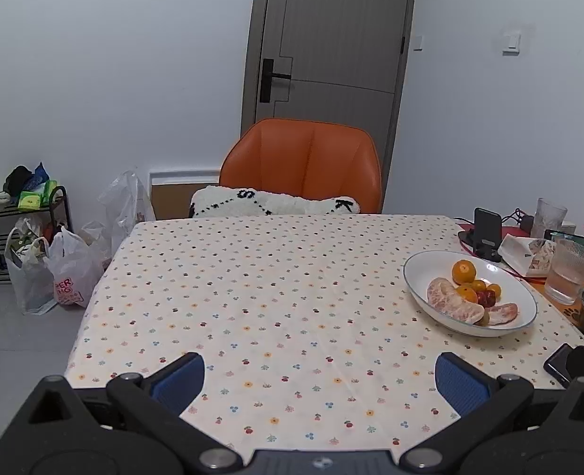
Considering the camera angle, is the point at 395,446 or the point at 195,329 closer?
the point at 395,446

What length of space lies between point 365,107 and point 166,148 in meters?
1.10

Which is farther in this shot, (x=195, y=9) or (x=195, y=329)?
(x=195, y=9)

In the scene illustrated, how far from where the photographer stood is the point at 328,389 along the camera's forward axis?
31.7 cm

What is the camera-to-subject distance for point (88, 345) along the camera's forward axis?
336 mm

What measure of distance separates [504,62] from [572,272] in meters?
1.02

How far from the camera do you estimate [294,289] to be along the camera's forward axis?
475 mm

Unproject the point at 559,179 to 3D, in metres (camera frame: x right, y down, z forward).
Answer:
(0.856, -0.214, 0.888)

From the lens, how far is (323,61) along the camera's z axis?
1708mm

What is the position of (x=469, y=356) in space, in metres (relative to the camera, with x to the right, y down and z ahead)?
(0.209, 0.138, 0.361)

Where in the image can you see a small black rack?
(4, 220)

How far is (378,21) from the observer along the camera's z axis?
5.435 feet

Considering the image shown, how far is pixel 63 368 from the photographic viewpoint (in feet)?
3.81

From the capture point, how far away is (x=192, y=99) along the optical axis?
1.67 metres

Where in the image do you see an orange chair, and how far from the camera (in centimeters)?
(301, 163), 104.7 centimeters

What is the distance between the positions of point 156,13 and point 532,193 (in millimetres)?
1858

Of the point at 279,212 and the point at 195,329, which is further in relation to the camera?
the point at 279,212

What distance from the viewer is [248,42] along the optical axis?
5.219 ft

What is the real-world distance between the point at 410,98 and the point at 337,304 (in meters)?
1.69
